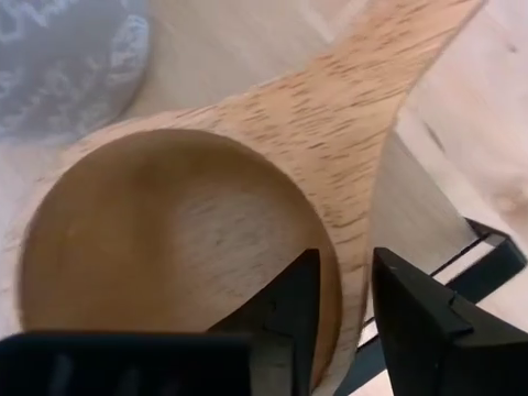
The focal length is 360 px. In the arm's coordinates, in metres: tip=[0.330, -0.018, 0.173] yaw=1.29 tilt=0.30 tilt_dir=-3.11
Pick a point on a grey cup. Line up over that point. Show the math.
Grey cup: at (48, 55)
Spot straight below the gripper: (347, 264)
Gap right in the image: about -0.077 m
Gap up in the image: about 0.058 m
Image right, in the arm's axes = (cos(yaw), sin(yaw)) = (cos(1.29), sin(1.29)) = (0.277, 0.961)
Image up, in the arm's axes = (-sin(yaw), cos(yaw)) = (-0.961, 0.277)
Move = gap right * image right + gap up * image up = -0.077 * (0.277, 0.961) + 0.058 * (-0.961, 0.277) = (-0.077, -0.058) m
New position = tip + move = (0.330, -0.018) + (-0.077, -0.058) = (0.253, -0.076) m
Length of the move = sqrt((-0.077)^2 + (-0.058)^2) = 0.096 m
Already lined up (within 0.02 m)? 0.096 >= 0.02, so no
